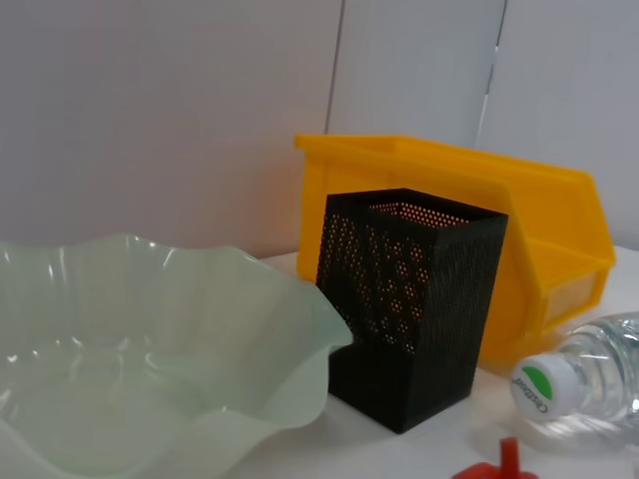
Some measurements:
(1) What is the longest measurement of the pen holder? No need to be exact. Tell me briefly.
Solution: It's about 13 centimetres long.
(2) Please compare the fruit plate and the pen holder and say which is nearer to the camera. Tell me briefly.
Solution: Looks like the pen holder.
(3) Give your best guess for how wide the pen holder is. No need to be exact. Tell me briefly.
Solution: Somewhere near 9 centimetres.
(4) camera to the trash can distance pls
No need to be exact. Tell me briefly.
Solution: 48 centimetres or so.
